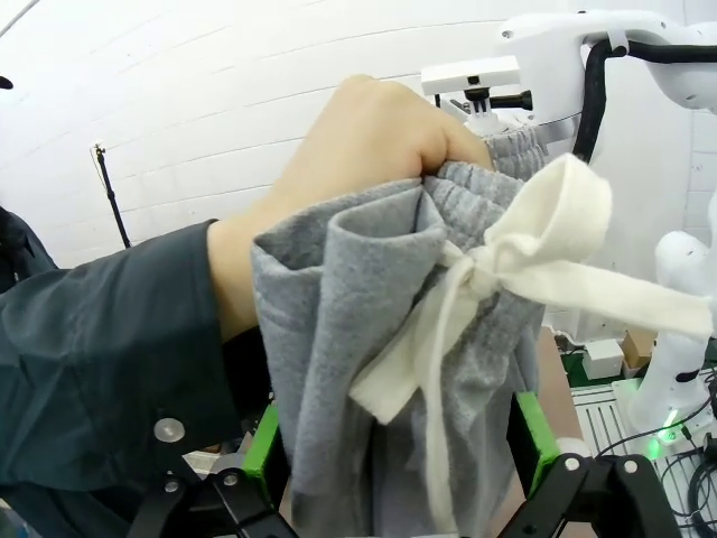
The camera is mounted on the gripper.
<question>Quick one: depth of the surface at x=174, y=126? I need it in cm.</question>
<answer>~169.9 centimetres</answer>
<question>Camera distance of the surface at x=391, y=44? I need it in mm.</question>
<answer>~1413 millimetres</answer>
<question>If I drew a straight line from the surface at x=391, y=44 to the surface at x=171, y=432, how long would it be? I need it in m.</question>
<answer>~1.607 metres</answer>
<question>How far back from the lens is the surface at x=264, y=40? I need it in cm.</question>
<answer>~146.2 centimetres</answer>
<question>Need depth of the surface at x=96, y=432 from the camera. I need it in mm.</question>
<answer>~134 millimetres</answer>
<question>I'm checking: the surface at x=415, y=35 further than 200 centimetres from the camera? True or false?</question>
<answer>false</answer>
